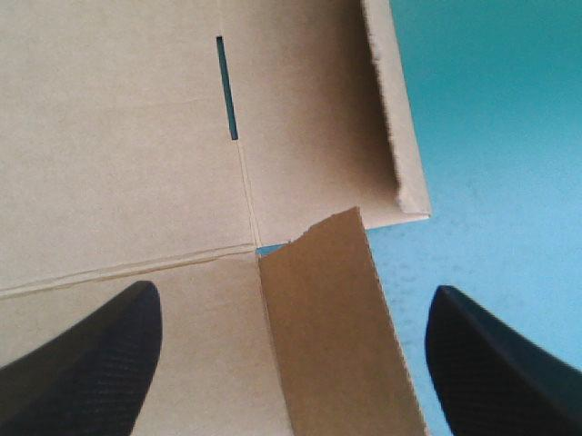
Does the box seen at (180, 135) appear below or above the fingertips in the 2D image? above
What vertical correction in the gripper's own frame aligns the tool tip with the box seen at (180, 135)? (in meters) up: 0.020m
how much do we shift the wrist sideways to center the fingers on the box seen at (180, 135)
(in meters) left: 0.059m
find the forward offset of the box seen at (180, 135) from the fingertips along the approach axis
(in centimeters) ~12.9cm
